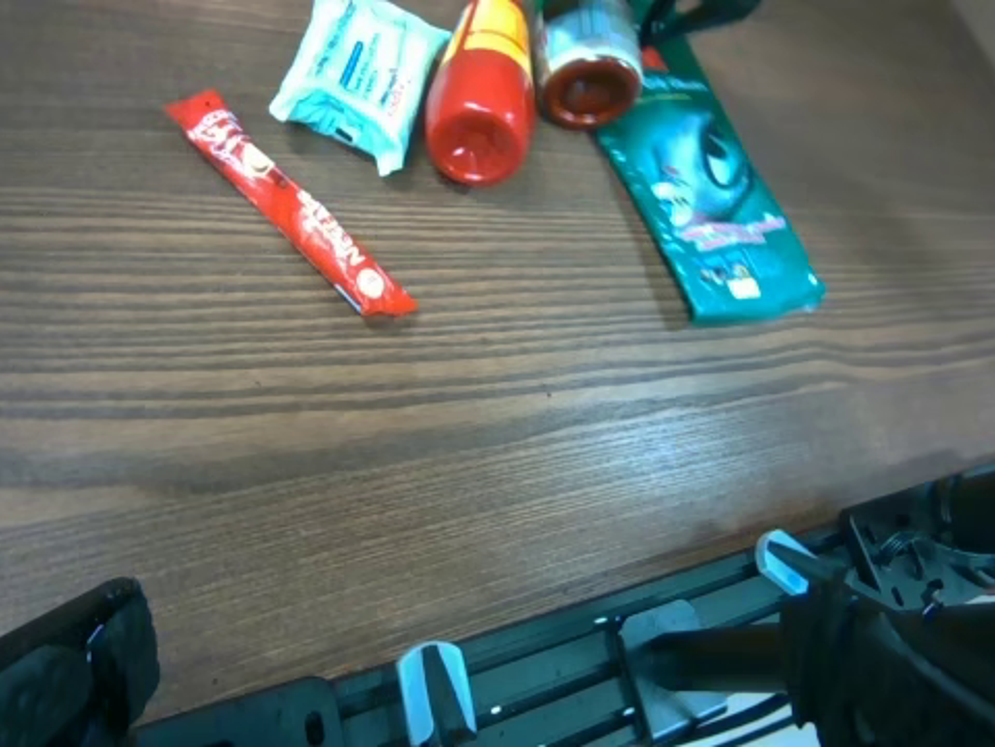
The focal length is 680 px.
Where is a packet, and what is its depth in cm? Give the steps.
Position in the image: (355, 81)
Opposite edges: (300, 52), (417, 104)
Span in the image = √((417 − 300)² + (104 − 52)²) = 128 px
Physical span ≈ 6.6 cm
Distance from the camera = focal length × physical span ÷ span in the image = 680 × 6.6 ÷ 128 = 35.1 cm
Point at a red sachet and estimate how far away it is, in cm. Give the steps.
Position in the image: (299, 216)
Opposite edges: (188, 100), (391, 314)
Span in the image = √((391 − 188)² + (314 − 100)²) = 295 px
Physical span ≈ 14.7 cm
Distance from the camera = focal length × physical span ÷ span in the image = 680 × 14.7 ÷ 295 = 33.9 cm
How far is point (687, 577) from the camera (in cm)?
34.1
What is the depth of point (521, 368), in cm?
36.4
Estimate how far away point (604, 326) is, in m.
0.400
